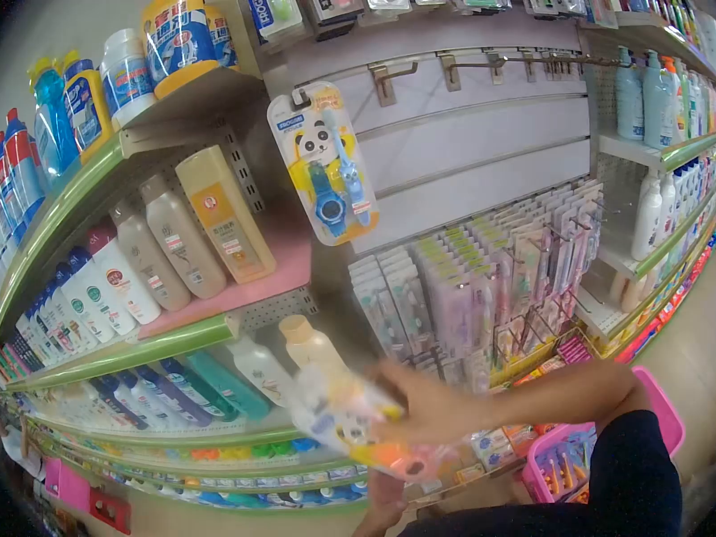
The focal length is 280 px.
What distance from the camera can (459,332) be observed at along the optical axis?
0.466m

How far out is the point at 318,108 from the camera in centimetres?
27.7

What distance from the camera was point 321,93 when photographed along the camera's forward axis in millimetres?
271

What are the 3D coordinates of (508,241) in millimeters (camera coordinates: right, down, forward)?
(262, -45, 431)

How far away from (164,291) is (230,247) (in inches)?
5.41

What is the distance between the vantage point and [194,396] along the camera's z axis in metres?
0.478

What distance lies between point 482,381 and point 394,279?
41.5 centimetres

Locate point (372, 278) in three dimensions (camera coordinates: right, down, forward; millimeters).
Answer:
(24, 17, 462)

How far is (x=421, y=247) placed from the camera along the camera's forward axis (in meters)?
0.483

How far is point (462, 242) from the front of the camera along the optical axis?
45.6 centimetres

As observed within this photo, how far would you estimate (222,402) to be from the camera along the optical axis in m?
0.503

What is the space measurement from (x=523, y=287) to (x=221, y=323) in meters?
0.531

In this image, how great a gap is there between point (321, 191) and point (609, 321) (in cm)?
102.1

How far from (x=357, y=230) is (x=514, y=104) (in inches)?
14.65

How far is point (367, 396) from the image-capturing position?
25.7 cm

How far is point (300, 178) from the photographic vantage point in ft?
1.041

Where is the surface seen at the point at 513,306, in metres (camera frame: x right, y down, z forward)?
(0.341, 0.088, 0.539)
